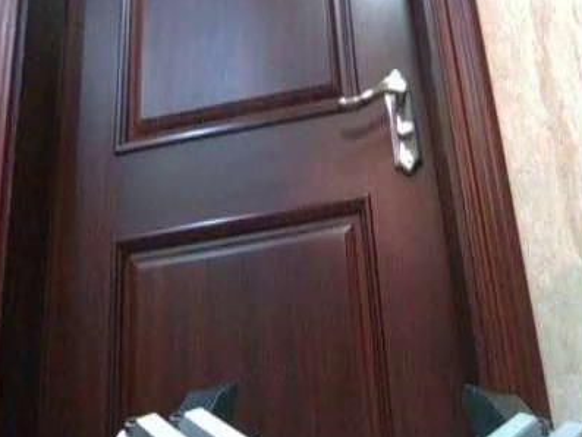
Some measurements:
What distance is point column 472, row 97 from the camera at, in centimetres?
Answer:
67.1
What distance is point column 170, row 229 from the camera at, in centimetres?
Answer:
81.9
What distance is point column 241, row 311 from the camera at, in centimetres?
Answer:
76.1
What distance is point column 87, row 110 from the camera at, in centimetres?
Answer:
91.2
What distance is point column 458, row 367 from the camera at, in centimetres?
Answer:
67.3
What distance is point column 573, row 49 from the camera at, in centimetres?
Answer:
68.0
